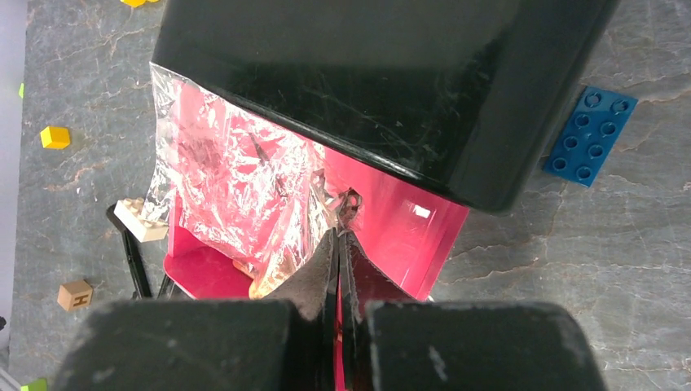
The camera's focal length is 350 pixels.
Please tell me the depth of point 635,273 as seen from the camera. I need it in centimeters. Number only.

23.9

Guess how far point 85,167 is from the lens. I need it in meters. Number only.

0.522

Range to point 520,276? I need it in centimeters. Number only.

27.0

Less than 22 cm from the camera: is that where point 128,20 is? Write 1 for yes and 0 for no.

0

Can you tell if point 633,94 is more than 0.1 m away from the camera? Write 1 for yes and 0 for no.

1

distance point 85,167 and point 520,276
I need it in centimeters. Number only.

58.9

